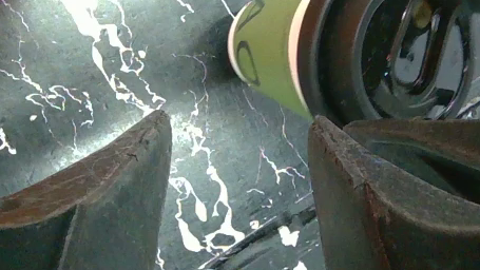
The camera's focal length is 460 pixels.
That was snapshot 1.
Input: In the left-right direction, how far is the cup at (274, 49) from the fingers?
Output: Right: 1.6 cm.
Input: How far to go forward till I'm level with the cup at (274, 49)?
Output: 5.6 cm.
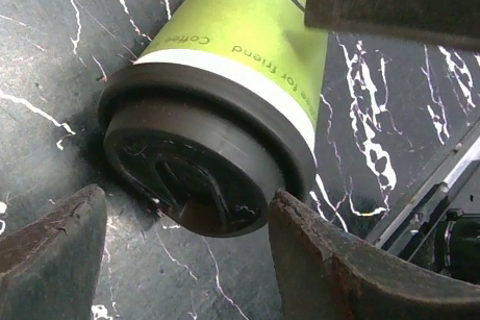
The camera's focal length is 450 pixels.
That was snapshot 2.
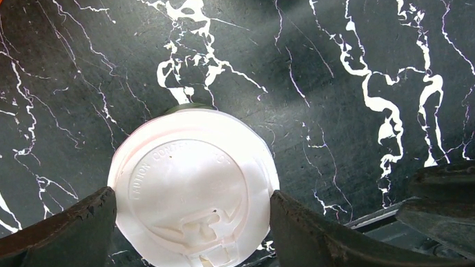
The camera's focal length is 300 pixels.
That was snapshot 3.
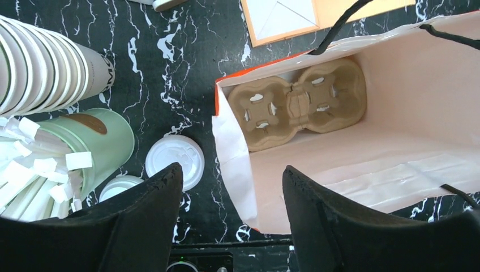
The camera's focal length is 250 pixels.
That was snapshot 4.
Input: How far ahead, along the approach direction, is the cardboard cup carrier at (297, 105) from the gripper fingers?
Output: 19.5 cm.
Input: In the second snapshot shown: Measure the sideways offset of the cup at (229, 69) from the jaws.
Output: Right: 1.5 cm.
